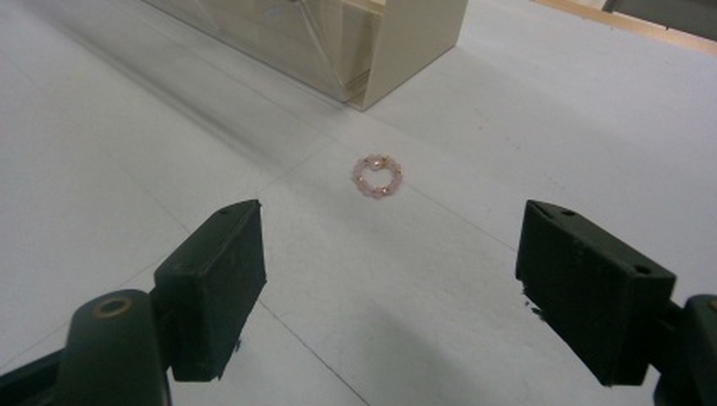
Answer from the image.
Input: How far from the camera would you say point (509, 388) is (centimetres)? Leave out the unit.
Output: 13.1
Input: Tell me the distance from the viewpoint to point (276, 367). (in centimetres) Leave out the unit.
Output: 13.1
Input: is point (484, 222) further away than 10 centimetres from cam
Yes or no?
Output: Yes
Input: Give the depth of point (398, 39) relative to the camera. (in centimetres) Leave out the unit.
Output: 22.1
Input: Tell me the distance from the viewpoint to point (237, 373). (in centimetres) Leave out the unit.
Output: 12.9
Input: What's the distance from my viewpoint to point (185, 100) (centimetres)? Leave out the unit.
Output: 22.9
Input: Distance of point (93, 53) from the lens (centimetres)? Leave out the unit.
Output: 26.1
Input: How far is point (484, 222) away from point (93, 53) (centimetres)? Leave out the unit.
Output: 28.8
